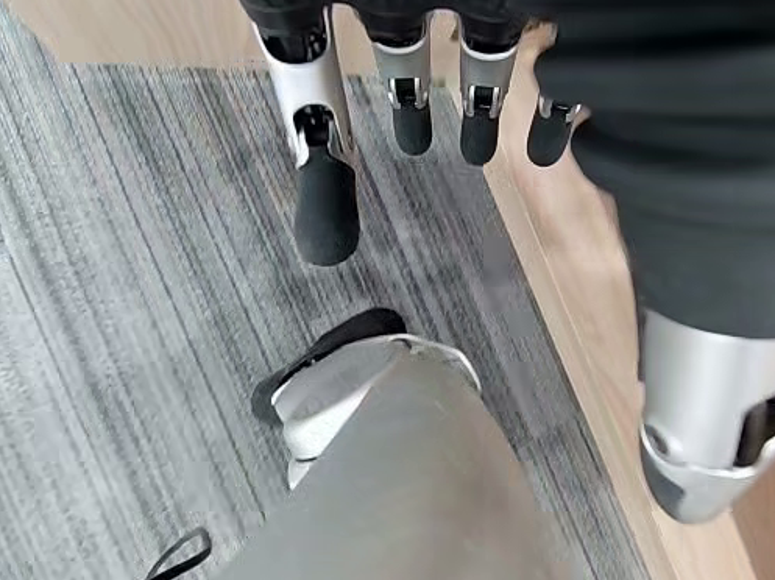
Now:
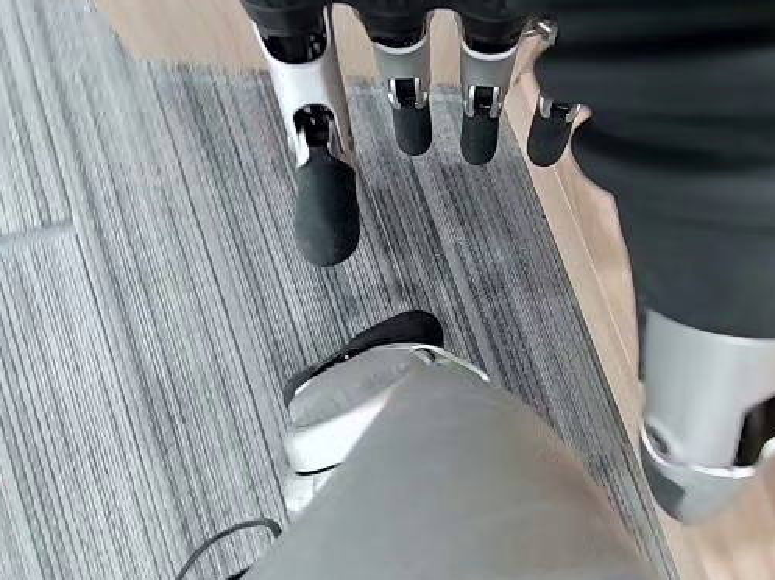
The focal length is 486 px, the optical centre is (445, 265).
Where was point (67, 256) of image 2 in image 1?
[3, 280]
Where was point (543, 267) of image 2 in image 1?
[497, 256]
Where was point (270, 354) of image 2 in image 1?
[233, 364]
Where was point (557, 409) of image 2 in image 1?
[516, 389]
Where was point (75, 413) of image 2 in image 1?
[31, 444]
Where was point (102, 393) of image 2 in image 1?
[58, 421]
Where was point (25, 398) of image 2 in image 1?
out of view
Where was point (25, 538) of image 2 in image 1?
out of view
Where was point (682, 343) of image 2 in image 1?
on the gripper
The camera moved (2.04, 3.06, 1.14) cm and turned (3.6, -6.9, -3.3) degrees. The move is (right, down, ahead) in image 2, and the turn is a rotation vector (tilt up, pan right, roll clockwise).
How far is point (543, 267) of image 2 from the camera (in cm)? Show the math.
Same point in image 1: (497, 256)
Lens distortion: small
Corrected for the turn = (497, 256) rotated by (-3.6, 6.9, 3.3) degrees = (557, 291)
Parallax in y = 291 - 267 = 24 px
Pixels from centre = 291 - 265 = 26 px
Depth = (focal length × move down - pixels from centre × move ahead) / parallax = (486 × 3.06 - 26 × 1.14) / 24 = (1487.16 - 29.64) / 24 = 1457.52 / 24 = 60.7 cm
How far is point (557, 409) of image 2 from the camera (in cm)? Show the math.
Same point in image 1: (516, 389)
Lens distortion: small
Corrected for the turn = (516, 389) rotated by (-3.6, 6.9, 3.3) degrees = (571, 431)
Parallax in y = 431 - 409 = 22 px
Pixels from centre = 431 - 265 = 166 px
Depth = (focal length × move down - pixels from centre × move ahead) / parallax = (486 × 3.06 - 166 × 1.14) / 22 = (1487.16 - 189.24) / 22 = 1297.92 / 22 = 59.0 cm
